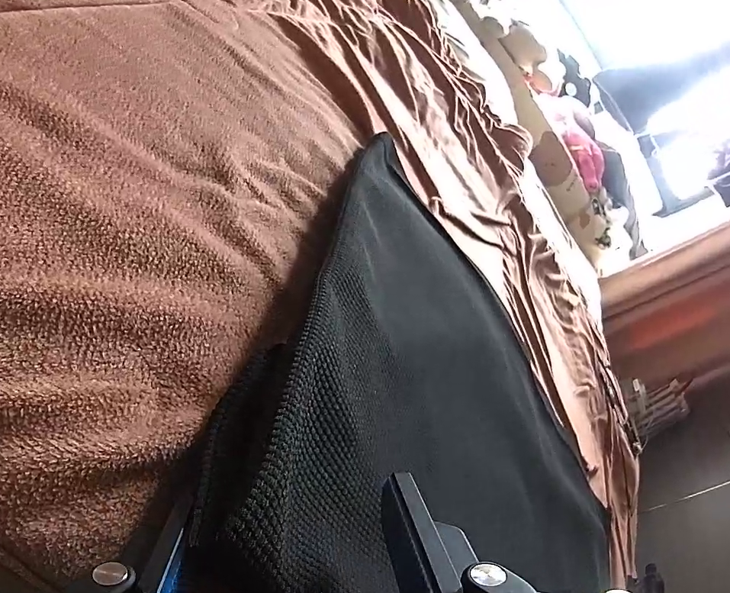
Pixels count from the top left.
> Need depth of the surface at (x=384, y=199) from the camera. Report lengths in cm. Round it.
29 cm
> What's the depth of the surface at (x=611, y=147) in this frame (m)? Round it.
1.73 m
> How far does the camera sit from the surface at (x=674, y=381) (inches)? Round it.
71 in
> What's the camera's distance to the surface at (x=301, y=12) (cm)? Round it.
42 cm
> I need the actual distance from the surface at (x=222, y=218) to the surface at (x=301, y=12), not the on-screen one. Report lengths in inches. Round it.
15 in
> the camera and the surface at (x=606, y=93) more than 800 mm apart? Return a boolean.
True
